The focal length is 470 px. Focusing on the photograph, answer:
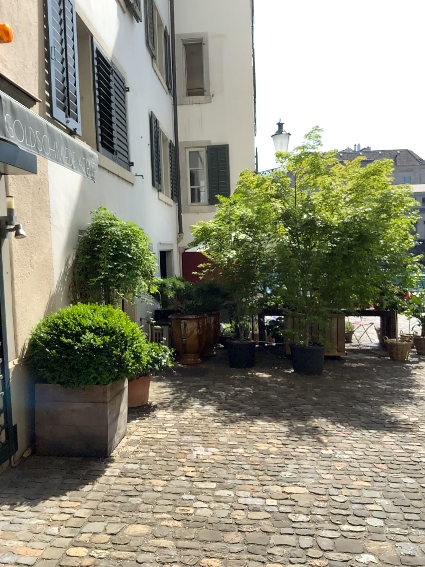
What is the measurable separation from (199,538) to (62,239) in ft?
9.69

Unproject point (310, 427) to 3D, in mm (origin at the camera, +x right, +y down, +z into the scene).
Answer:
(887, 1337, 4363)

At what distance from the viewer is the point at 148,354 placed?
382 cm

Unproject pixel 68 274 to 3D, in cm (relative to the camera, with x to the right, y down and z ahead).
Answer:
(-141, -7, 463)

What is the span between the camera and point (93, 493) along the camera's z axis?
2.97 metres

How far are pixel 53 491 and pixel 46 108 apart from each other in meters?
3.22

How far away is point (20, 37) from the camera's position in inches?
146

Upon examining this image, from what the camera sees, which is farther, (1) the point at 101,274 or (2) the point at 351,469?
(1) the point at 101,274

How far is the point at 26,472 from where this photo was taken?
331 cm

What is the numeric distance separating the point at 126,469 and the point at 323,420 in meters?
2.10

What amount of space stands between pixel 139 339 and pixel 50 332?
691 millimetres

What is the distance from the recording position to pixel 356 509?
2.81m

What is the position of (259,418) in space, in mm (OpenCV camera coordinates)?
(447, 1339, 4652)

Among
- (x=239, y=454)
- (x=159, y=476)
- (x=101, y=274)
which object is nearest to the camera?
(x=159, y=476)

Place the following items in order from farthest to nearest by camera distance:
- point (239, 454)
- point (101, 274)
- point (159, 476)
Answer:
point (101, 274) > point (239, 454) > point (159, 476)

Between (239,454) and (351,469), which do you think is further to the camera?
(239,454)

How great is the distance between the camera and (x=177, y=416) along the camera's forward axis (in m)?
4.67

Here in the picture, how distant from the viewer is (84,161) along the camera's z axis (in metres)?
2.91

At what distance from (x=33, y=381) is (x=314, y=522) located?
226cm

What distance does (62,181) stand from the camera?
14.8 feet

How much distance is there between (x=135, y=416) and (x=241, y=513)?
209 centimetres

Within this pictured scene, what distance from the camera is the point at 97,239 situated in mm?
4738
